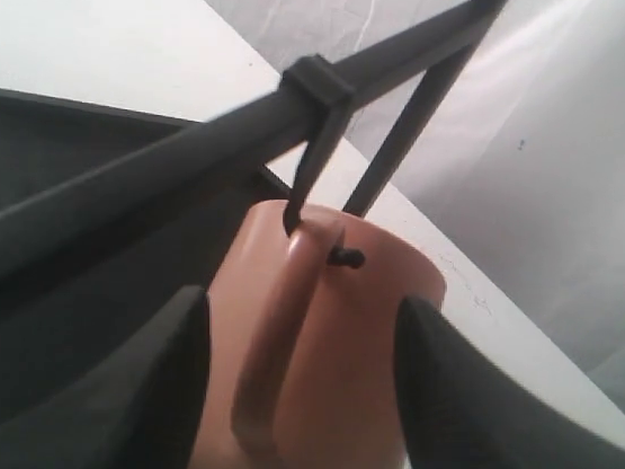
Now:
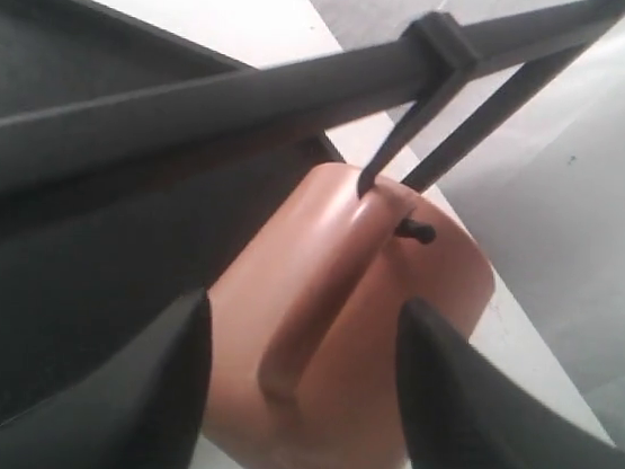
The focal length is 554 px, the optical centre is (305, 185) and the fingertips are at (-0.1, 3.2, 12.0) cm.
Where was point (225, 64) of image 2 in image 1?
[170, 125]
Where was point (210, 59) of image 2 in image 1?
[153, 123]
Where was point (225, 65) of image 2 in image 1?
[169, 126]
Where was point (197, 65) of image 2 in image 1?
[143, 132]
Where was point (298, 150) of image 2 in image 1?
[242, 188]
